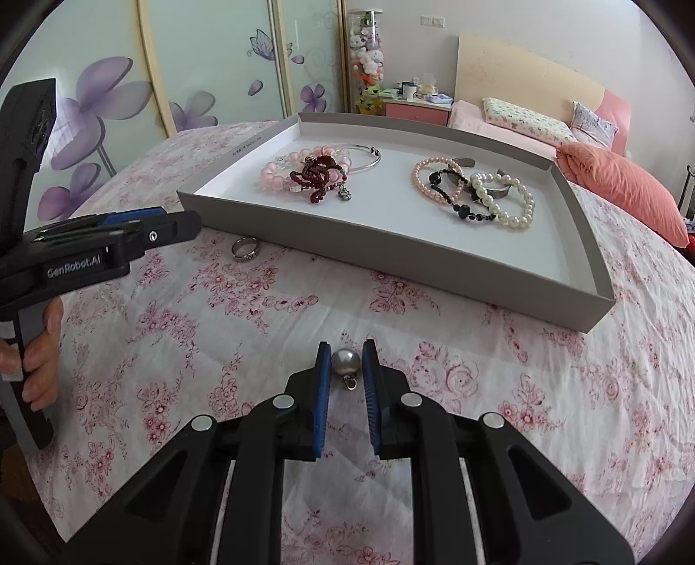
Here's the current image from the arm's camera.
is the camera less than 31 cm away from the surface at x=252, y=343
Write 1 for yes and 0 for no.
1
depth of the surface at x=554, y=160
Measure in centimeters.
97.9 cm
Find which of the surface at x=342, y=212 and the surface at x=147, y=370 lies farther from the camera.
the surface at x=342, y=212
Is the surface at x=398, y=397 nearer the camera than the surface at x=239, y=221, or is it the reverse?
the surface at x=398, y=397
Find the real distance, not the image one, between the surface at x=398, y=397 and the surface at x=252, y=343. Measure in centimeters.
8.8 cm
What distance separates the surface at x=554, y=160 from the surface at x=147, y=370? Measure in centimeters.
163.1 cm
So is the surface at x=475, y=190 further from the camera than 45 cm, would you say? Write 1 for yes and 0 for no.
0
